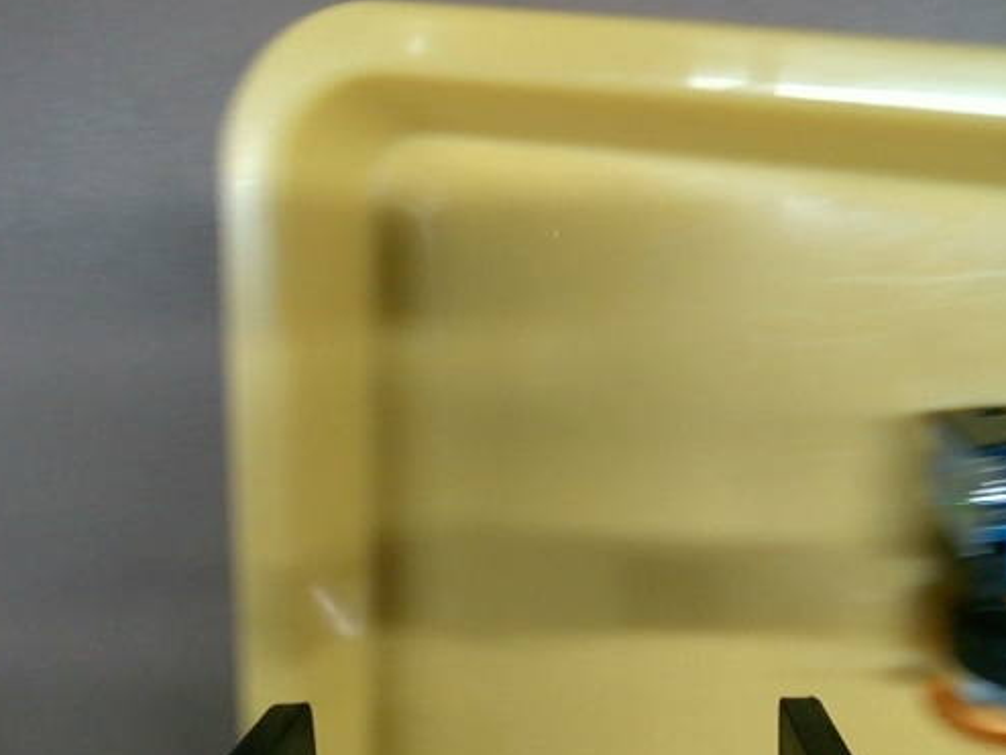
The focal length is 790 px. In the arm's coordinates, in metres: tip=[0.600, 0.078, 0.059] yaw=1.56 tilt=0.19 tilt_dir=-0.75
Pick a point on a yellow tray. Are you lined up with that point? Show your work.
Yellow tray: pixel (605, 302)
Where the gripper would land: (586, 583)
Error right in the picture ≈ 0.006 m
Error up in the picture ≈ 0.078 m
Picture right, in the arm's axes = (cos(yaw), sin(yaw)) = (cos(1.56), sin(1.56)) = (0.011, 1.000)
Picture up, in the arm's axes = (-sin(yaw), cos(yaw)) = (-1.000, 0.011)
Move = error right × picture right + error up × picture up = 0.006 × (0.011, 1.000) + 0.078 × (-1.000, 0.011) = (-0.078, 0.007) m
Target = tip + move = (0.600, 0.078) + (-0.078, 0.007) = (0.522, 0.085) m
Length of the move = √((-0.078)² + 0.007²) = 0.078 m
Lined up (within 0.02 m)? 0.078 ≥ 0.02, so no
